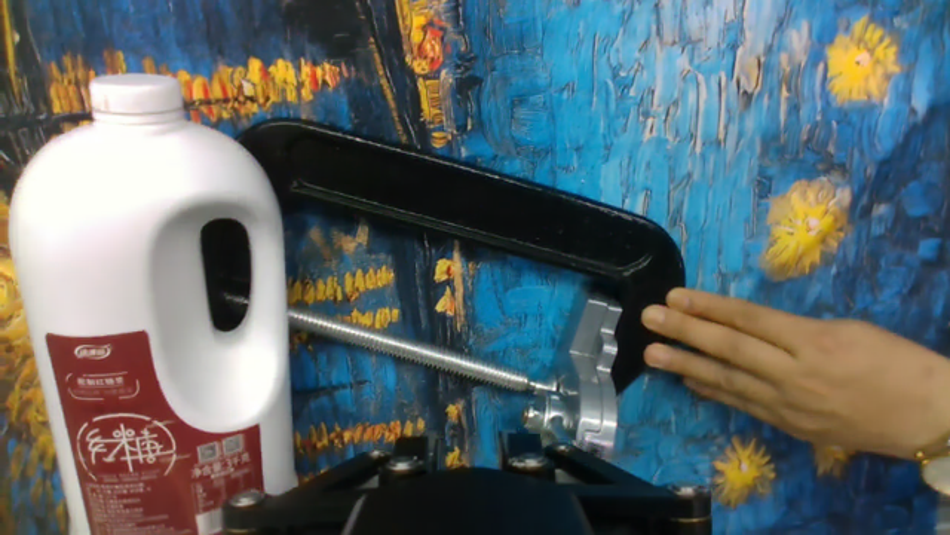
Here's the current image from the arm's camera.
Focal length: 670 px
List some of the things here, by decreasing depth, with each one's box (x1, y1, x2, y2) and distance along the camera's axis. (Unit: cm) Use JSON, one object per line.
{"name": "black metal clamp", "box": [239, 119, 684, 394], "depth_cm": 41.2}
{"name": "white plastic bottle", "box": [10, 74, 297, 535], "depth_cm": 33.5}

